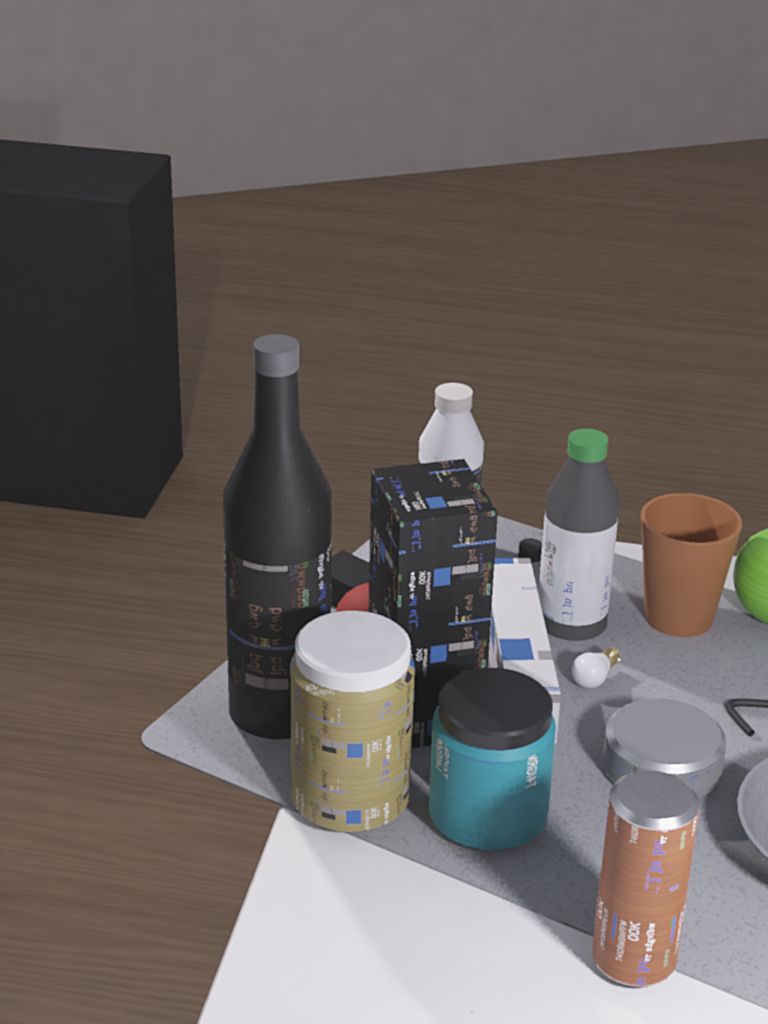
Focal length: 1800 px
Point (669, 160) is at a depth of 14.0 ft.
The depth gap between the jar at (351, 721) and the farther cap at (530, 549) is 1.2 ft.
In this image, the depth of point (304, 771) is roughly 4.0 ft.
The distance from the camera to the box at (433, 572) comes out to 4.1 ft.
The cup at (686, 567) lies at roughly 4.6 ft from the camera.
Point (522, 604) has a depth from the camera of 4.6 ft.
